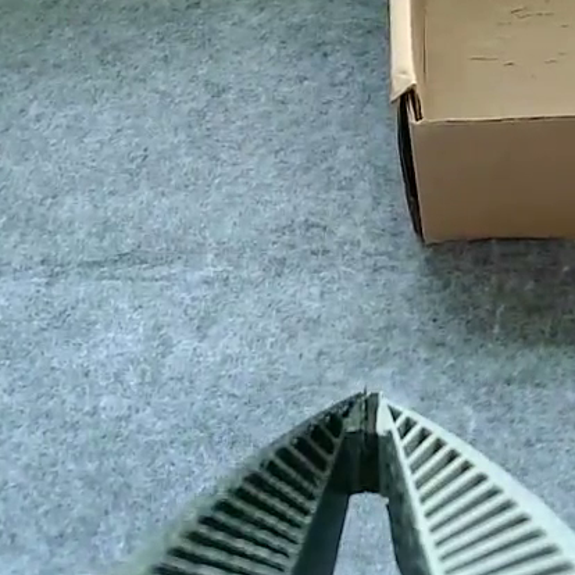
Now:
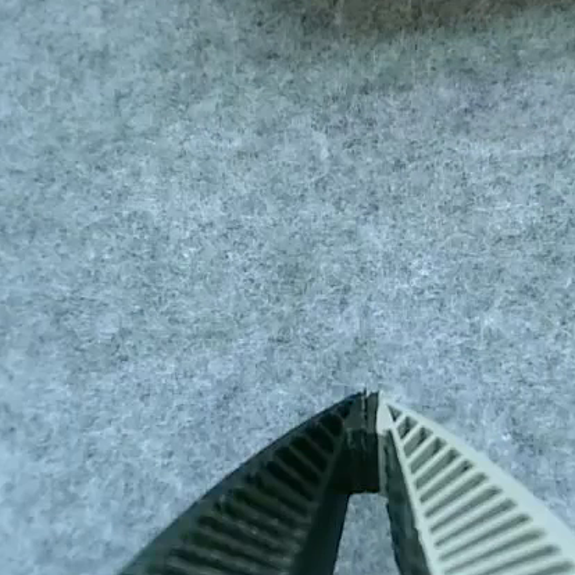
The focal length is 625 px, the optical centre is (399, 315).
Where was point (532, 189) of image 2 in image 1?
out of view
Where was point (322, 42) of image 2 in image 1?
[479, 341]
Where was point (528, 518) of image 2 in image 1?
on the gripper
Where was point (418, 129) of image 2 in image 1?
[546, 418]
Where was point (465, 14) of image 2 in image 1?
out of view
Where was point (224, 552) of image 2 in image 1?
on the gripper
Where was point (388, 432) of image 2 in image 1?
on the gripper
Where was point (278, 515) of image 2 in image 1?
on the gripper
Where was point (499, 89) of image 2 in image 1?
out of view
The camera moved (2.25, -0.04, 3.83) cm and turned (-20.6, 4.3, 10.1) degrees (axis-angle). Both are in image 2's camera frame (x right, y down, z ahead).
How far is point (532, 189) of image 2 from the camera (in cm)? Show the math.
Same point in image 1: out of view, so can't triangulate
Depth ≈ 13.6 cm
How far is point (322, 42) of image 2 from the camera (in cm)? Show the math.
Same point in image 1: (479, 341)
Lens distortion: small
With the camera's turn undone = (479, 341) rotated by (20.6, -4.3, -10.1) degrees = (417, 100)
Disparity in x = 417 - 322 = 95 px
Pixels from centre = 417 - 399 = 18 px
Depth = (focal length × move right - pixels from centre × move ahead) / disparity = (625 × 2.25 - 18 × 3.83) / 95 = (1406.25 - 68.94) / 95 = 1337.31 / 95 = 14.1 cm
